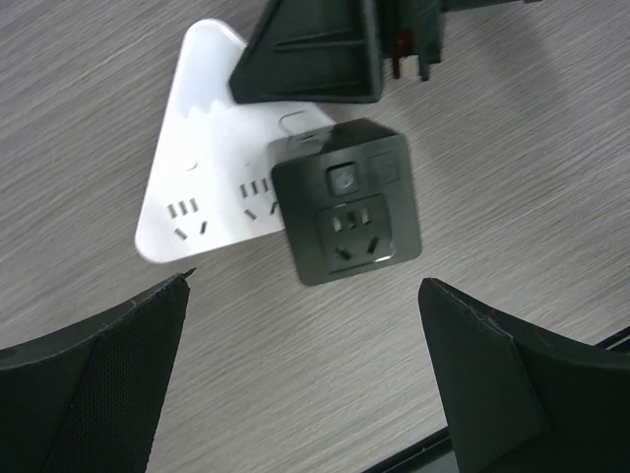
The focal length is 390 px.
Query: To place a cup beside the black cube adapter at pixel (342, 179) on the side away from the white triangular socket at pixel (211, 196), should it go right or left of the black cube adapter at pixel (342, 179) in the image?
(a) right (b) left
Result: (a)
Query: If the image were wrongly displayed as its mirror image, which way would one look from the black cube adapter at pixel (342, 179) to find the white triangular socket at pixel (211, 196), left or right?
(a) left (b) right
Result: (b)
